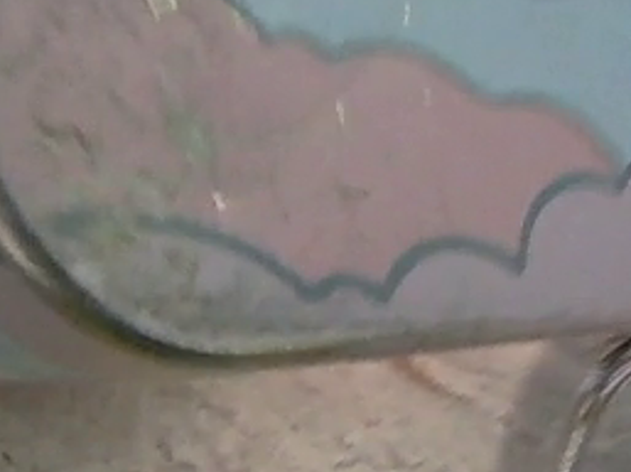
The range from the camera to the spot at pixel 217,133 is 5.7 centimeters.
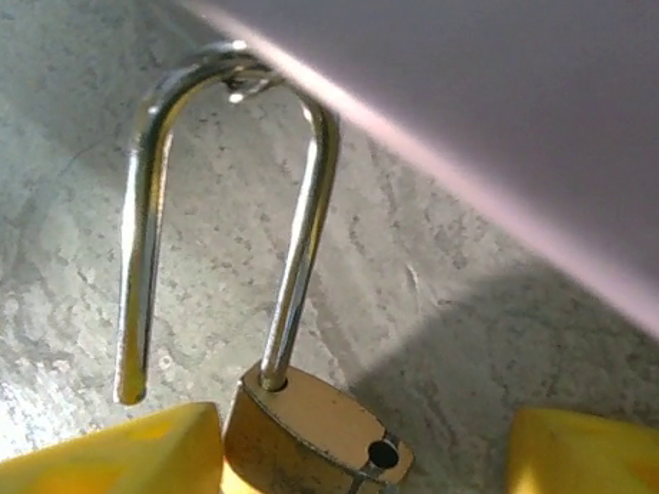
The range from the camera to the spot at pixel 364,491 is 8.6 centimeters.
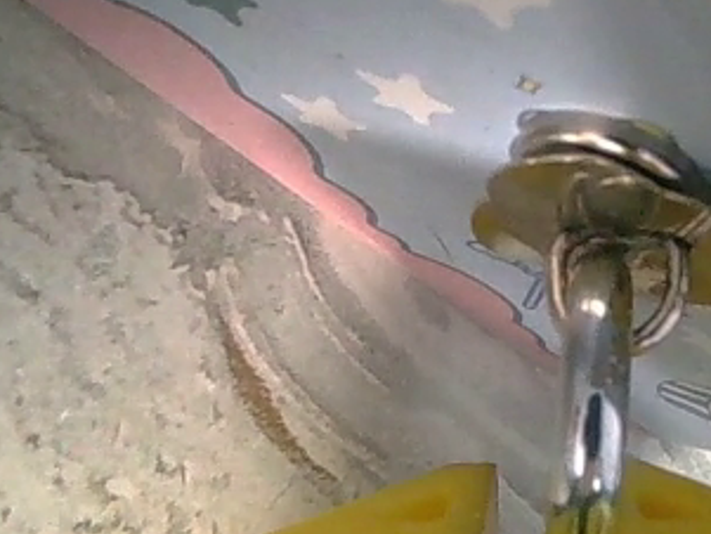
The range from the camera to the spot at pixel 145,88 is 8.5 centimeters.
